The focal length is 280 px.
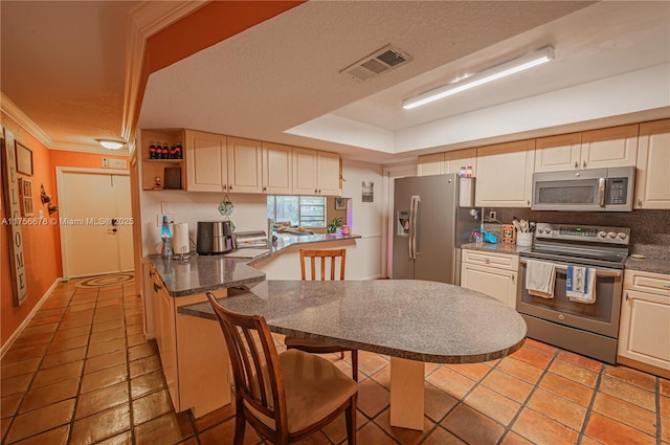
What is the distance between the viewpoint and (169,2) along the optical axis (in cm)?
129

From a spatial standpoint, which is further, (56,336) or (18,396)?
(56,336)

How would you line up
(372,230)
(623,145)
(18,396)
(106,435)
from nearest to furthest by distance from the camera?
(106,435)
(18,396)
(623,145)
(372,230)

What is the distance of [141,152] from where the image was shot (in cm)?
270

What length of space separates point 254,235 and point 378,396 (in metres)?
2.13

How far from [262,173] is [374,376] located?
2.35m

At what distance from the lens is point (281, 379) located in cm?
105

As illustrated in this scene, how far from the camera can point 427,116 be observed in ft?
10.8

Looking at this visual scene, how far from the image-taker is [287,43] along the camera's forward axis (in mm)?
1259

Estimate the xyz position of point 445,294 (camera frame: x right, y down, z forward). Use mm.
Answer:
(652, 426, 1646)

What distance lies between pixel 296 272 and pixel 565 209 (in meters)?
3.04

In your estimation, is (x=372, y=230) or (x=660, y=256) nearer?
(x=660, y=256)

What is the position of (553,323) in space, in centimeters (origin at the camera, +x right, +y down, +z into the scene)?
(209, 96, 267)

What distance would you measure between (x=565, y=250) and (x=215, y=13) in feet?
11.6

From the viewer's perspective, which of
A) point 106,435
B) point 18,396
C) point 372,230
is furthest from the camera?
point 372,230

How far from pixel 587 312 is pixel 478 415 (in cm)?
154

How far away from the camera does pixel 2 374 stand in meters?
2.21

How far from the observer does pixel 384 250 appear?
5.04 metres

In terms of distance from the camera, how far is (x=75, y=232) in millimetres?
4836

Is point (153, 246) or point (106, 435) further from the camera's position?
point (153, 246)

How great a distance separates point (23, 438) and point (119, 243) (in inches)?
171

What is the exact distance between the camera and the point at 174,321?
1.61 m

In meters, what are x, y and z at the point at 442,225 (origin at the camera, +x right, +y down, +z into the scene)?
(1.32, 0.04, 3.43)
